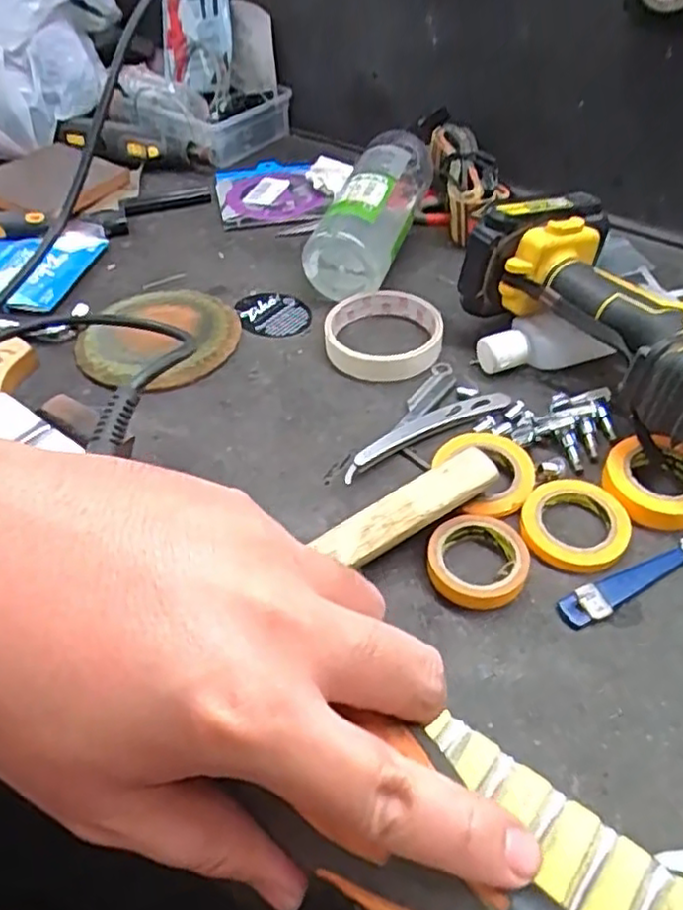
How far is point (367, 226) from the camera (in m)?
0.540
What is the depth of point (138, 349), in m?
0.509
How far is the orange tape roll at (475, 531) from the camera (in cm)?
36.3
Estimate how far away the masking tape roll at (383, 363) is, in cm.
49.5
